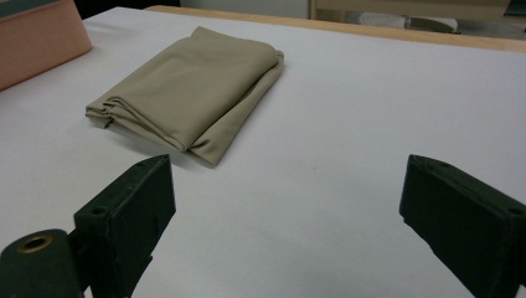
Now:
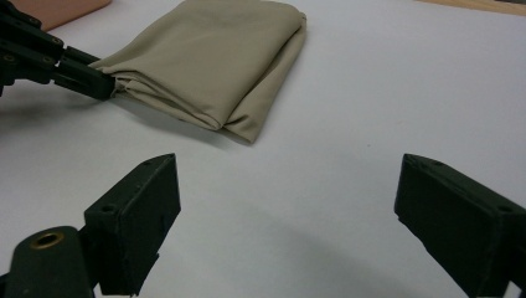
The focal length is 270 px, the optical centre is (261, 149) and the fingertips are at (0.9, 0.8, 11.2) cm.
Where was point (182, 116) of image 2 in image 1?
[155, 139]
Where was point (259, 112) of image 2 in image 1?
[222, 137]
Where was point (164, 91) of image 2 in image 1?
[140, 116]
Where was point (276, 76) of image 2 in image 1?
[244, 106]
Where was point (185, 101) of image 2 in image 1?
[156, 125]
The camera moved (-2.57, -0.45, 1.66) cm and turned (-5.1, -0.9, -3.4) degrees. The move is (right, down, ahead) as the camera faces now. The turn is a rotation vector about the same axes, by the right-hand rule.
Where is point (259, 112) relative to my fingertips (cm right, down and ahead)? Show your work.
Match in image 1: (222, 137)
Lens distortion: small
Without the rotation = (222, 137) rotated by (5.1, 0.9, 3.4) degrees = (228, 111)
Shift in x = 228 - 259 = -31 px
Pixels from centre = 228 - 261 = -33 px
Depth = (focal length · move right - pixels from centre · move ahead) / shift = (270 · (-2.57) - (-33) · 1.66) / (-31) = (-693.9 - (-54.78)) / (-31) = -639.12 / (-31) = 20.6 cm
Right of the camera = (x - centre x) · depth / focal length = (259 - 261) · 20.6 / 270 = -0.2 cm
Down from the camera = (y - centre y) · depth / focal length = (112 - 149) · 20.6 / 270 = -2.8 cm
Offset = (right, down, depth) - fingertips = (-0.2, -2.8, 20.6) - (0.9, 0.8, 11.2) = (-1.1, -3.6, 9.4) cm
Is that point where the fingertips would close? no
